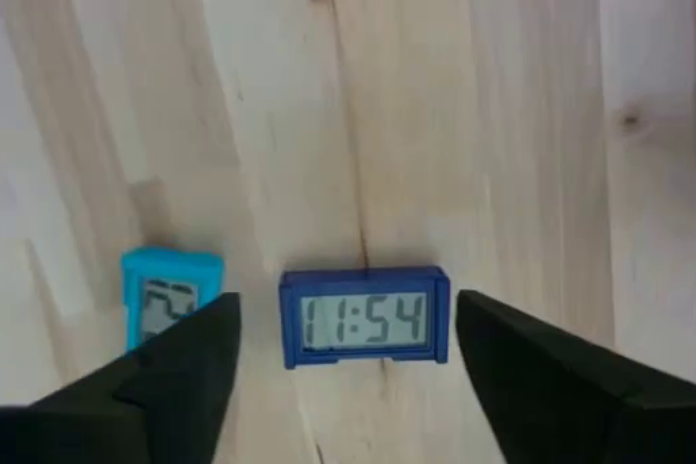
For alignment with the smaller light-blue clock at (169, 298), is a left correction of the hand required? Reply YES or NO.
YES
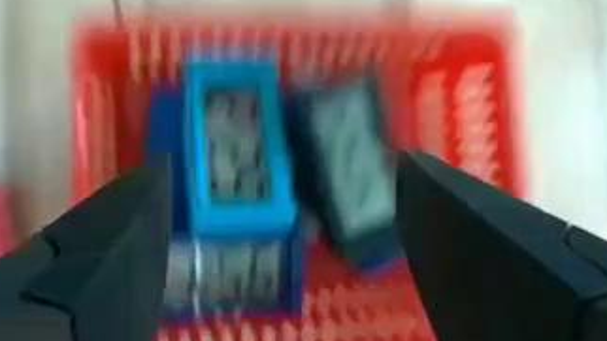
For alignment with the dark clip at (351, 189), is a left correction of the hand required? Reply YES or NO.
NO
